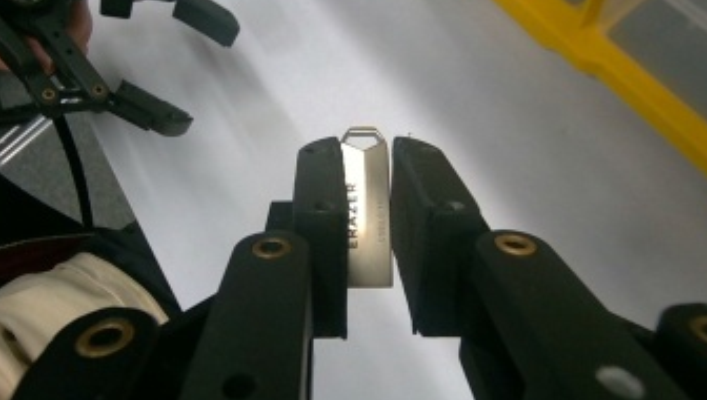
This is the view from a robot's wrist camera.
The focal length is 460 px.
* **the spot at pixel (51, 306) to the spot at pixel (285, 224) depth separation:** 0.227 metres
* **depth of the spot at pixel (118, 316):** 0.062 metres
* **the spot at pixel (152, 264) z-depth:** 0.345 metres
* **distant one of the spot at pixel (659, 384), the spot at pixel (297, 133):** the spot at pixel (297, 133)
